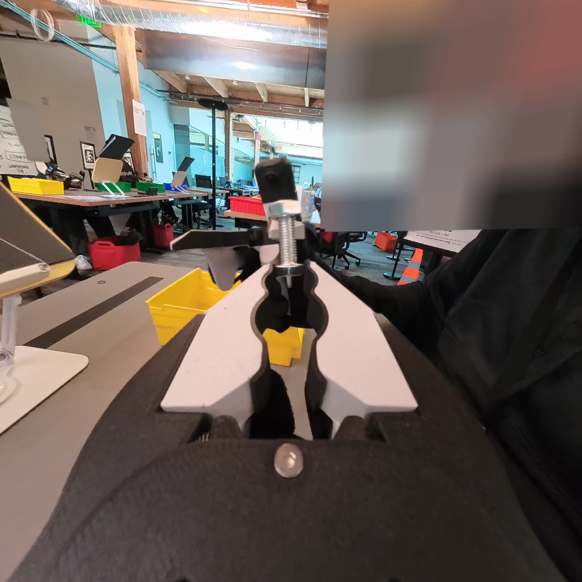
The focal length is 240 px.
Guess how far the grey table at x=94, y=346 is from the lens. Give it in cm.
Approx. 47.1 cm

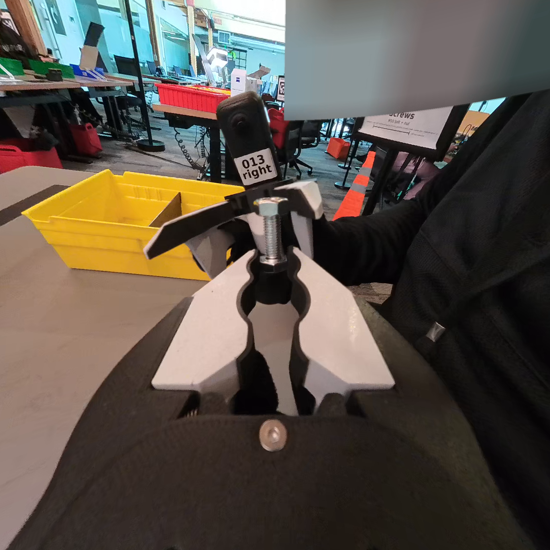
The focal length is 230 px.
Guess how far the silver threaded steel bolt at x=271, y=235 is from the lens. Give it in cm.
Approx. 12.4 cm

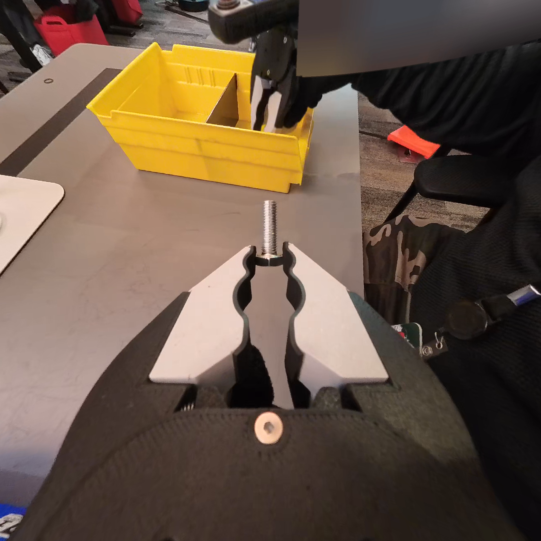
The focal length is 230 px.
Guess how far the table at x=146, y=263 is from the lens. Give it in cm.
Approx. 30.9 cm

